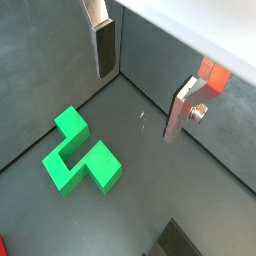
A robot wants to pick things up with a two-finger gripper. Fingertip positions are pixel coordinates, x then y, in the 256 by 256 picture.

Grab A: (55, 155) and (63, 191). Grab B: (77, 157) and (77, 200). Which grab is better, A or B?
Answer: B

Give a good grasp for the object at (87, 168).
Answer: [[49, 187], [72, 164]]

